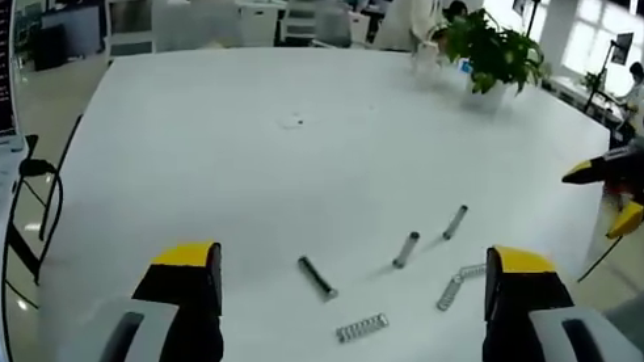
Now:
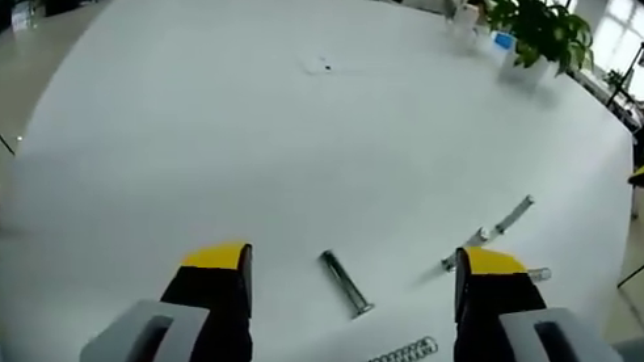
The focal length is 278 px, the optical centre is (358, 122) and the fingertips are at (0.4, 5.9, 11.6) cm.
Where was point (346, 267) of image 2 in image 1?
[318, 266]
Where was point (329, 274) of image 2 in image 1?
[305, 273]
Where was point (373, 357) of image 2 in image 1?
[340, 326]
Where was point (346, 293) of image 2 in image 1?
[320, 284]
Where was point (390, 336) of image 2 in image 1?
[352, 313]
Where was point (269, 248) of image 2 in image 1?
[253, 259]
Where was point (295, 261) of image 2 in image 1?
[277, 266]
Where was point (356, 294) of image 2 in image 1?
[327, 285]
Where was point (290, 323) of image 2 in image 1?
[272, 314]
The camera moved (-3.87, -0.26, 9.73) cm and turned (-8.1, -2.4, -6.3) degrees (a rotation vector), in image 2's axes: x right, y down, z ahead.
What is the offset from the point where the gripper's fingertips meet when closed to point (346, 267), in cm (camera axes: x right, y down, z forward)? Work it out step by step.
In image 1: (318, 266)
Lens distortion: too large to triangulate
Depth ≈ 20.6 cm
Right of the camera ≈ -1.0 cm
Down from the camera ≈ 11.9 cm
From the fingertips = (right, down, depth) - fingertips = (-1.0, 11.9, 20.6) - (0.4, 5.9, 11.6) = (-1.4, 6.0, 9.0) cm
Between the fingers? no
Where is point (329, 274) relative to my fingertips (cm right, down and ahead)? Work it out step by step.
In image 1: (305, 273)
Lens distortion: too large to triangulate
Depth ≈ 19.6 cm
Right of the camera ≈ -2.3 cm
Down from the camera ≈ 12.1 cm
From the fingertips = (right, down, depth) - fingertips = (-2.3, 12.1, 19.6) - (0.4, 5.9, 11.6) = (-2.7, 6.2, 8.0) cm
Between the fingers? no
